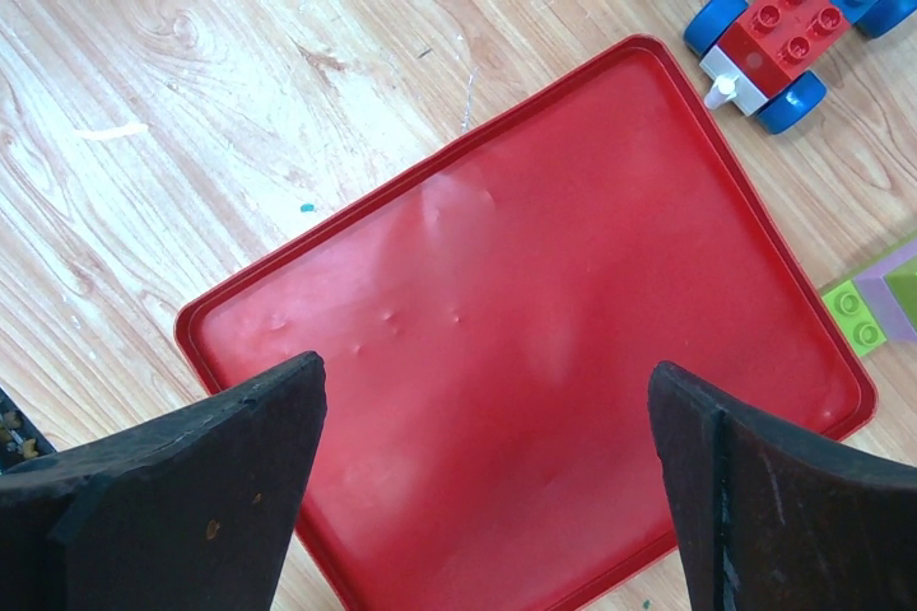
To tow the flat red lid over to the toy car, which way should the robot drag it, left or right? right
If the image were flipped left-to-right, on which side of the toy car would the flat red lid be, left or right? right
